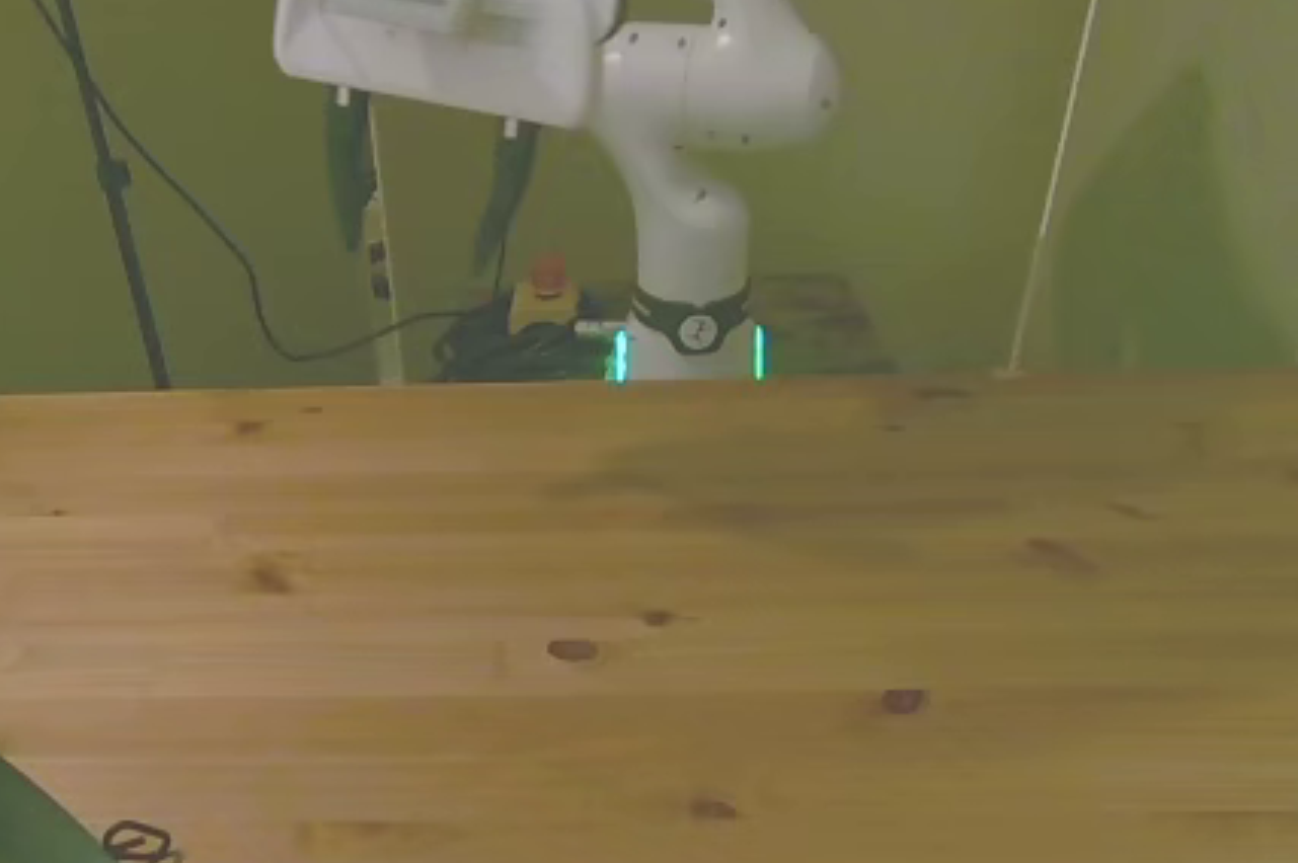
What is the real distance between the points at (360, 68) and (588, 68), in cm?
14.0
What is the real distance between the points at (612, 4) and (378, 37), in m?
0.14
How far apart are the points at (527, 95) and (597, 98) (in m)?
0.04
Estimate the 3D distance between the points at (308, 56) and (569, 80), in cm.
16.4
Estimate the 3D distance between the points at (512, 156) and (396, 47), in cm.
9.2
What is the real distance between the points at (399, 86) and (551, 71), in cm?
9.4
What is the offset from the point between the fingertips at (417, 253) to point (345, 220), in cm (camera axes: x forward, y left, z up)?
-0.4, 4.6, 2.0
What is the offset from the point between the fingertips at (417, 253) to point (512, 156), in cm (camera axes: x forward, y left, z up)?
-5.3, -6.0, 4.8
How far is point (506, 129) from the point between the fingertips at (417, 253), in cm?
10.2
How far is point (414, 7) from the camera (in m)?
0.68
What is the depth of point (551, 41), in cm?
66.1
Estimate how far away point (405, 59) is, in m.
0.69
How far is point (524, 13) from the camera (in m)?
0.66
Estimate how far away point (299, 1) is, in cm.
69.8
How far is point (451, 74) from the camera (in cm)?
68.5
